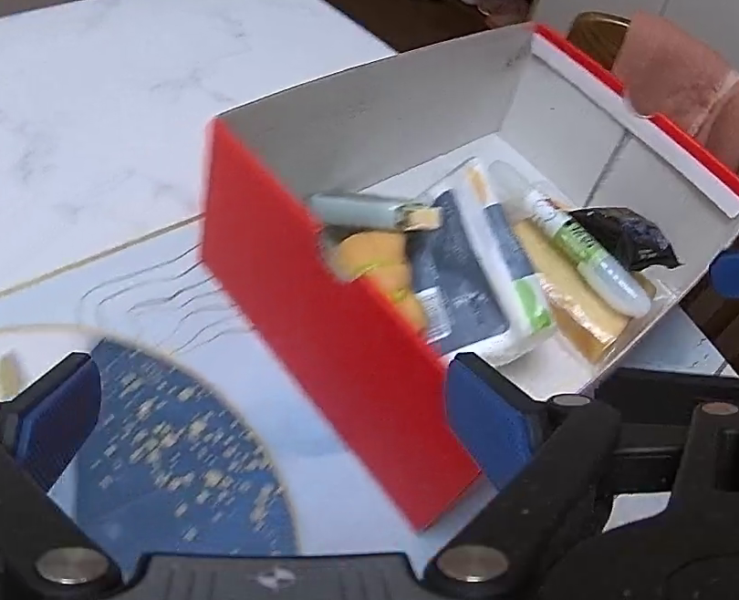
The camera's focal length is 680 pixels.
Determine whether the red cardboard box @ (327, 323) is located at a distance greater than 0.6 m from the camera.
No
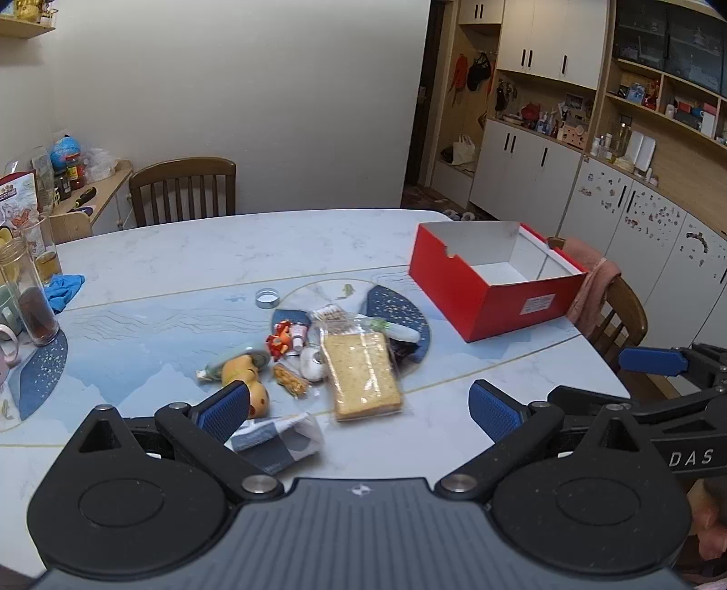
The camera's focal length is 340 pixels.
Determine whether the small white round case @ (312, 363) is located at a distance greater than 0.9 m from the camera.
No
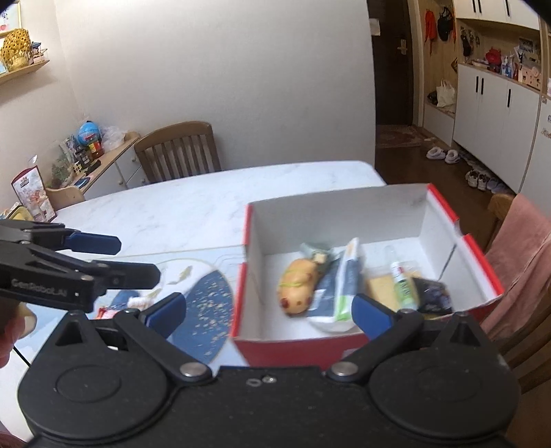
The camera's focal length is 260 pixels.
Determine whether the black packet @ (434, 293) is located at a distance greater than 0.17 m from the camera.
Yes
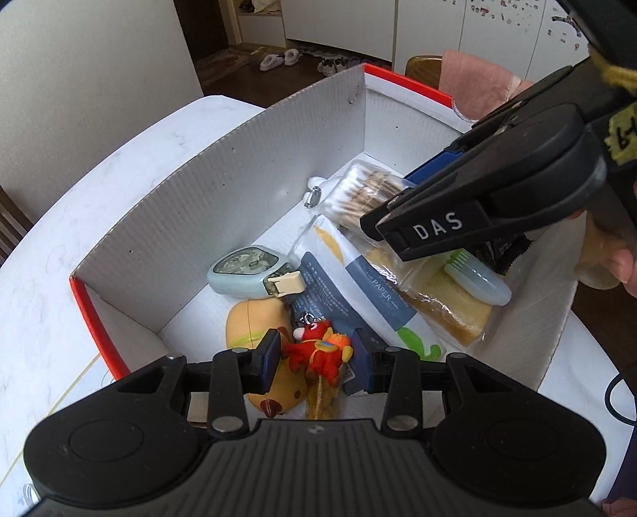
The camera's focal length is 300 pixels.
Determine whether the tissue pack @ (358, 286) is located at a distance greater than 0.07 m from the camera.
Yes
